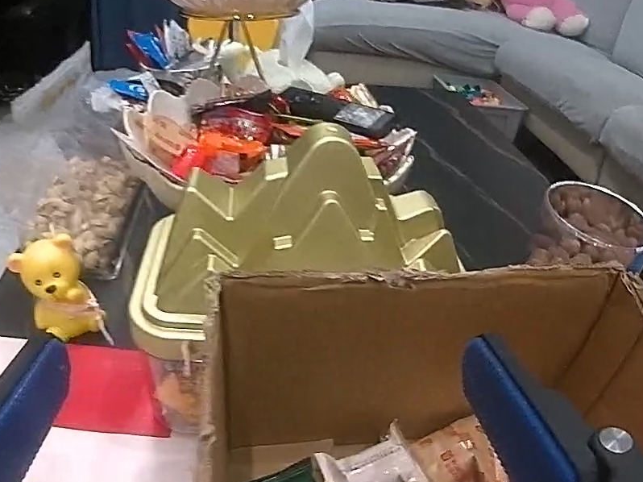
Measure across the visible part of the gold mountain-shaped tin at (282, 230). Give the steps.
Physical span ≈ 15.7 cm
Edges: (136, 279), (394, 194)
Span in pixels = sqrt((394 - 136)^2 + (279 - 194)^2) = 272 px
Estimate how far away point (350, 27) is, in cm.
172.5
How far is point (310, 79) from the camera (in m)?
0.710
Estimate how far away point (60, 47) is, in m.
2.039
